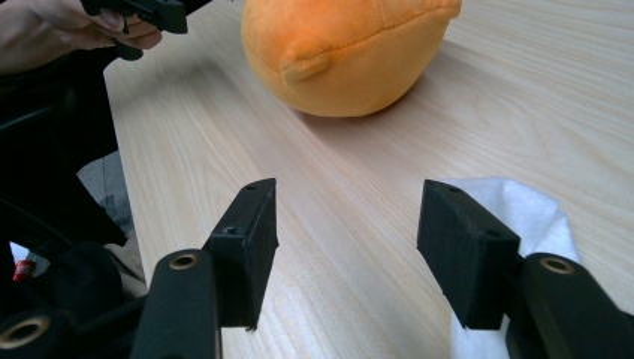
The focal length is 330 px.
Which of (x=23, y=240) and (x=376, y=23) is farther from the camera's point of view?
(x=23, y=240)

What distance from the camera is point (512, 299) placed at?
0.068 meters

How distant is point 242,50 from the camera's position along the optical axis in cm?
37.4

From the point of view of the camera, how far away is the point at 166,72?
0.405 metres

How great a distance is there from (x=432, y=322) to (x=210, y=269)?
0.118m

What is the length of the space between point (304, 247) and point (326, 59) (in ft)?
0.348

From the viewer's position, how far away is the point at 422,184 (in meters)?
0.189

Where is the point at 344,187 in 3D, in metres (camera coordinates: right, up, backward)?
(0.018, -0.005, -0.206)

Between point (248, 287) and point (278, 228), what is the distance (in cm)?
13.3

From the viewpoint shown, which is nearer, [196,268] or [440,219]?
[196,268]

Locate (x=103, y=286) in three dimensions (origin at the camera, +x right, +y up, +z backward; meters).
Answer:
(-0.188, -0.094, -0.284)

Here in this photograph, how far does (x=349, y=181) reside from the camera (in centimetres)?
20.7

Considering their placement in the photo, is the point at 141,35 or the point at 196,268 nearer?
the point at 196,268

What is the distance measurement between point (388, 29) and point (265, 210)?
0.450ft

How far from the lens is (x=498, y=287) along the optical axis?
7.1 cm

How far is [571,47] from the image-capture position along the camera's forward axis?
0.218 m

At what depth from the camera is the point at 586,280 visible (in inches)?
2.42
